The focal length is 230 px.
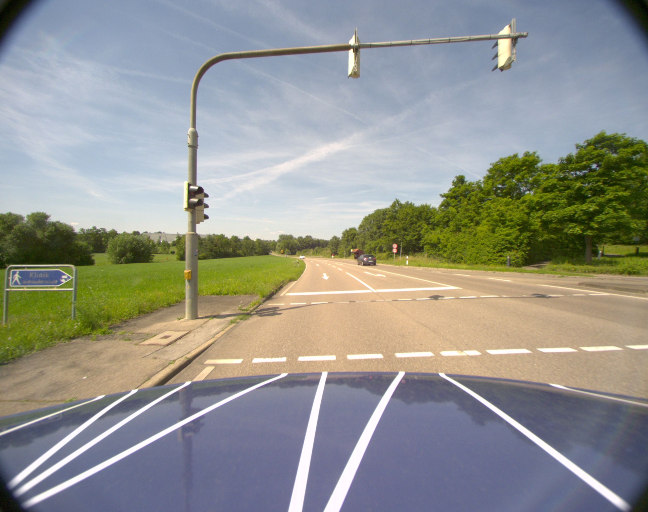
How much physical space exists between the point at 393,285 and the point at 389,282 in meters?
1.15

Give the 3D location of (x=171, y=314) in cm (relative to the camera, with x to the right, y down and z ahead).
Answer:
(-418, 152, 617)

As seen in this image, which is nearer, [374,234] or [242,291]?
[242,291]

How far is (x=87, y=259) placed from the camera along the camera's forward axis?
64.1m

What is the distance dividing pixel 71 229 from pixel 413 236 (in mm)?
81804

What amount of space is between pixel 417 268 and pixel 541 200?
10.6m

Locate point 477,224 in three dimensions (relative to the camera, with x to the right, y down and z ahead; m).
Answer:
(18.63, -4.14, 27.91)

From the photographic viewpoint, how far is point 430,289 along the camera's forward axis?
389 inches

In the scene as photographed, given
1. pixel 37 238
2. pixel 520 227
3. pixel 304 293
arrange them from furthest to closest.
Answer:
pixel 37 238
pixel 520 227
pixel 304 293

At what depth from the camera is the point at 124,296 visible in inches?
415

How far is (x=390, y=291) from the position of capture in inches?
381

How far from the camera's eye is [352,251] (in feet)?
227

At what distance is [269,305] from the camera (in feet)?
25.6

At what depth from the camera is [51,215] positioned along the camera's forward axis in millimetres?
55936

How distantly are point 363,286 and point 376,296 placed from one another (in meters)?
2.88

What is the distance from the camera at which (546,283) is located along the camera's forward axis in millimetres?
11378

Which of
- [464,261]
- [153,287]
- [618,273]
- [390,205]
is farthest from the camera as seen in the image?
[390,205]

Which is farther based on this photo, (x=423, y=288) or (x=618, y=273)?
(x=618, y=273)

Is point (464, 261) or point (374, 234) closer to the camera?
point (464, 261)

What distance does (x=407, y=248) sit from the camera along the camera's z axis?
4055 centimetres

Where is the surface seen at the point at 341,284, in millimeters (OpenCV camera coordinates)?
(922, 1429, 12785)

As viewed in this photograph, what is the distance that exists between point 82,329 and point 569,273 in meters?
22.3

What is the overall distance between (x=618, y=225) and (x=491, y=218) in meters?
8.45
